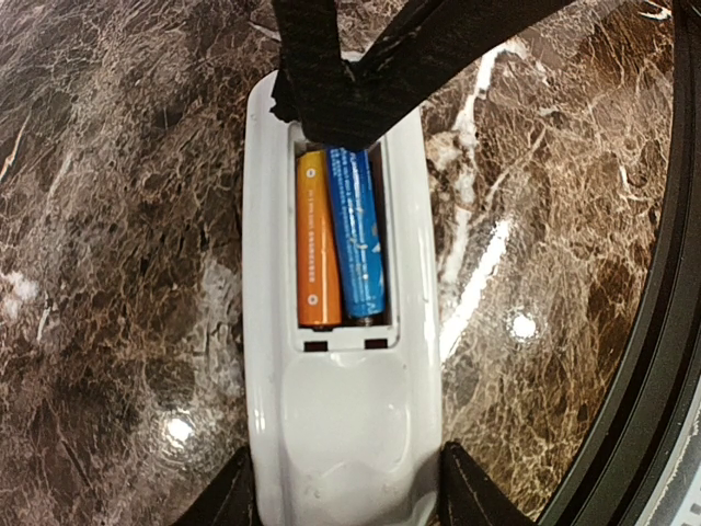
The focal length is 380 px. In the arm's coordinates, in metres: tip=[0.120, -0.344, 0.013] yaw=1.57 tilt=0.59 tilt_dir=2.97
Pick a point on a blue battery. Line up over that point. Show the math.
Blue battery: pixel (358, 249)
Where the gripper would land: (350, 463)
Error right in the picture ~ 0.001 m
Error up in the picture ~ 0.056 m
Picture right, in the arm's axes = (cos(yaw), sin(yaw)) = (cos(1.57), sin(1.57)) = (0.001, 1.000)
Picture up, in the arm's axes = (-sin(yaw), cos(yaw)) = (-1.000, 0.001)
Move = error right * picture right + error up * picture up = 0.001 * (0.001, 1.000) + 0.056 * (-1.000, 0.001) = (-0.056, 0.001) m
Goal = tip + move = (0.120, -0.344) + (-0.056, 0.001) = (0.064, -0.343) m
Distance to move = sqrt((-0.056)**2 + 0.001**2) = 0.056 m
Already lined up (within 0.02 m)? 0.056 >= 0.02, so no
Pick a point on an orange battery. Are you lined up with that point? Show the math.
Orange battery: pixel (318, 263)
Where the gripper would land: (350, 463)
Error right in the picture ~ -0.008 m
Error up in the picture ~ 0.053 m
Picture right, in the arm's axes = (cos(yaw), sin(yaw)) = (cos(1.57), sin(1.57)) = (0.001, 1.000)
Picture up, in the arm's axes = (-sin(yaw), cos(yaw)) = (-1.000, 0.001)
Move = error right * picture right + error up * picture up = -0.008 * (0.001, 1.000) + 0.053 * (-1.000, 0.001) = (-0.053, -0.008) m
Goal = tip + move = (0.120, -0.344) + (-0.053, -0.008) = (0.067, -0.352) m
Distance to move = sqrt((-0.053)**2 + (-0.008)**2) = 0.054 m
Lined up (within 0.02 m)? 0.054 >= 0.02, so no
